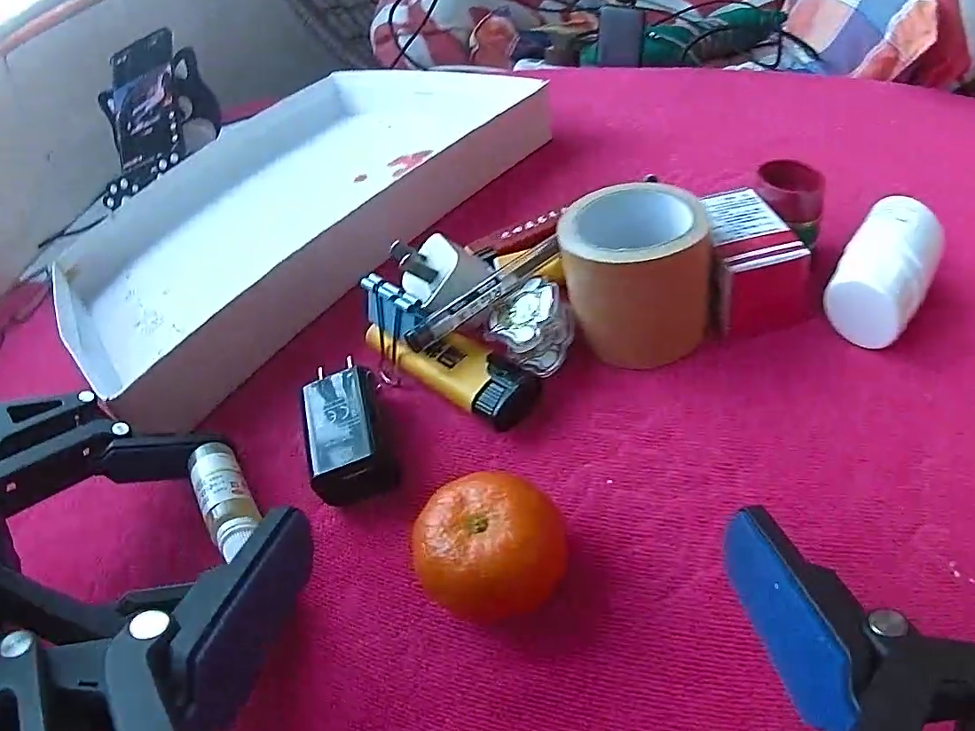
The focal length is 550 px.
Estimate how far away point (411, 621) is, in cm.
14.2
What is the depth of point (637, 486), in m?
0.160
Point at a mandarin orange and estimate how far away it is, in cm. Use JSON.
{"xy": [489, 545], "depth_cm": 12.5}
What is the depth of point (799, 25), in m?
0.482
